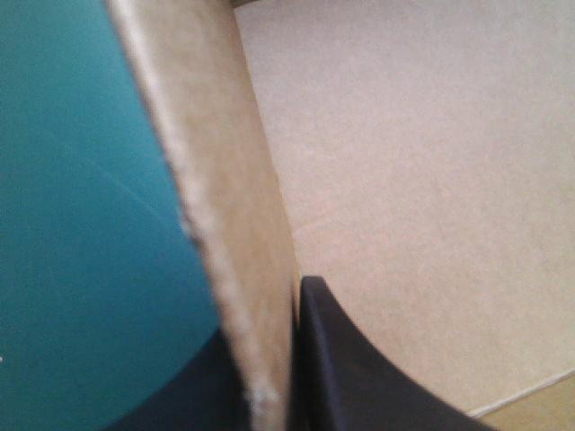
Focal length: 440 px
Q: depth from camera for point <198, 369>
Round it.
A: 8 centimetres.
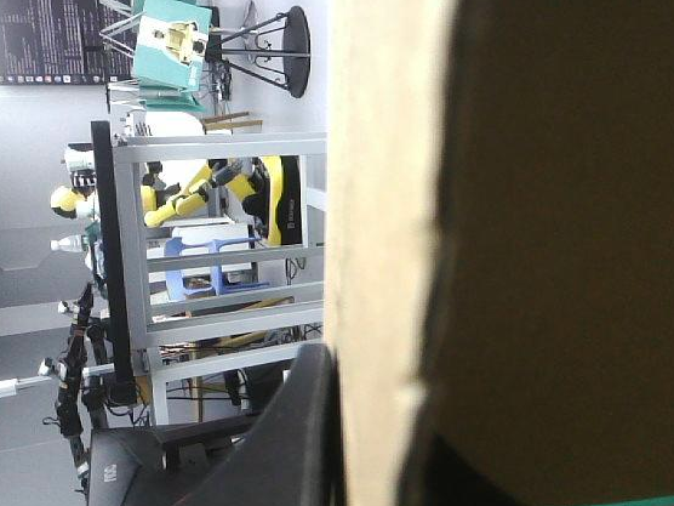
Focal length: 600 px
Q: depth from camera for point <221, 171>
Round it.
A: 326 centimetres.
